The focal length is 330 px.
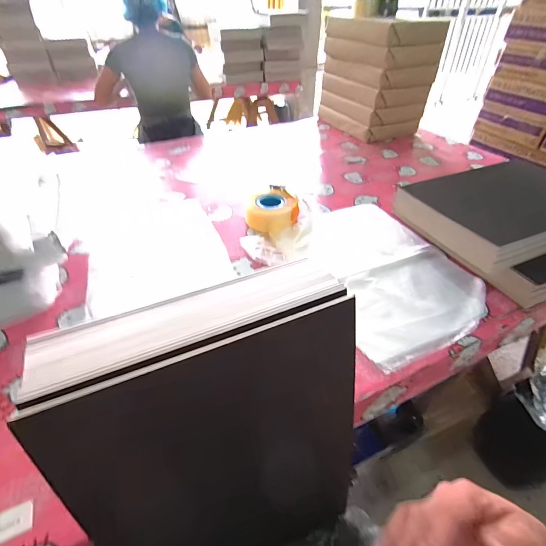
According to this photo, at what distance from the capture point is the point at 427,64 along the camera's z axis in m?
1.156

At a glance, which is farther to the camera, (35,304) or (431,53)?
(431,53)

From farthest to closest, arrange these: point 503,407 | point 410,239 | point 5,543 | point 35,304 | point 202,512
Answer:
point 503,407 > point 410,239 > point 35,304 > point 202,512 > point 5,543

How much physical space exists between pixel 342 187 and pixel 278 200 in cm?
27.7

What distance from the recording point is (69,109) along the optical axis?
179.9cm

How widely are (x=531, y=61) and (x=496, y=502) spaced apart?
2.015 metres

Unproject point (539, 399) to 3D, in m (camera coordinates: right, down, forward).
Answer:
(0.825, 0.390, 1.007)

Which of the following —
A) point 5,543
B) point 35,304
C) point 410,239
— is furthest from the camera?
point 410,239

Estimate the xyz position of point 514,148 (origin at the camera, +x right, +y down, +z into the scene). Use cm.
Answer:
(126.8, -65.2, 170.9)

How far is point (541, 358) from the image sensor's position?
104.3 cm

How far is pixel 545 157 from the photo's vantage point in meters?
1.594

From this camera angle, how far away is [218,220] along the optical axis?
0.822 meters

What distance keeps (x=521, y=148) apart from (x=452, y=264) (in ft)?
4.817

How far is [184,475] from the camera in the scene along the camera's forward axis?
0.434 metres

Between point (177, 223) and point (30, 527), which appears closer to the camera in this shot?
point (30, 527)

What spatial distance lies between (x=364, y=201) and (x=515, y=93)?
1388 mm

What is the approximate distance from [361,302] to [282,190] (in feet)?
1.191

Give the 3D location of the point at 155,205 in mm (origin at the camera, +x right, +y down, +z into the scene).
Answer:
(-330, -190, 914)

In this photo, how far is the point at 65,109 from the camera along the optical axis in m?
1.782

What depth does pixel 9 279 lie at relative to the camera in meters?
0.580

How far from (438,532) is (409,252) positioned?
0.588m

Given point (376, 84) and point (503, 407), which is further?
point (503, 407)

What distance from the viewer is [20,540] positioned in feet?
1.154
